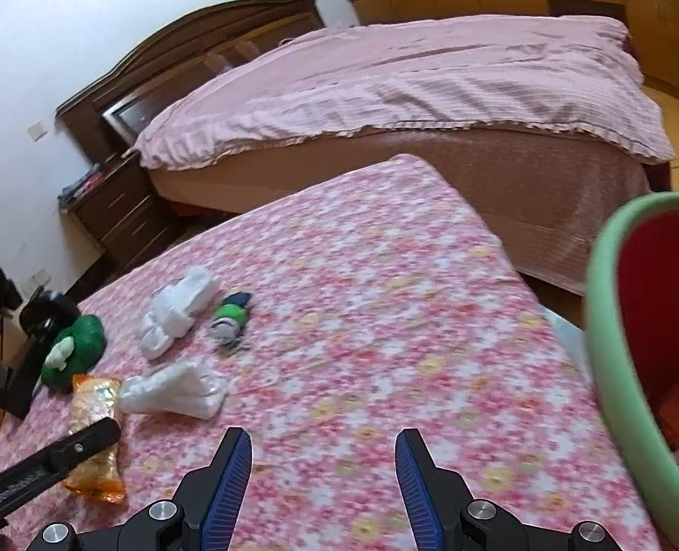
Q: Compute the depth of pixel [307, 194] in camera coordinates. Measure in inches.
A: around 15.2 inches
Q: In terms of depth, which comes first from the camera: pixel [614, 223] or pixel [64, 114]?
A: pixel [614, 223]
Q: Let me know the depth of pixel [193, 447]. Measure in inches.
A: around 7.8 inches
Q: Could you figure out which of pixel [384, 460] and pixel [553, 94] is farther away?
A: pixel [553, 94]
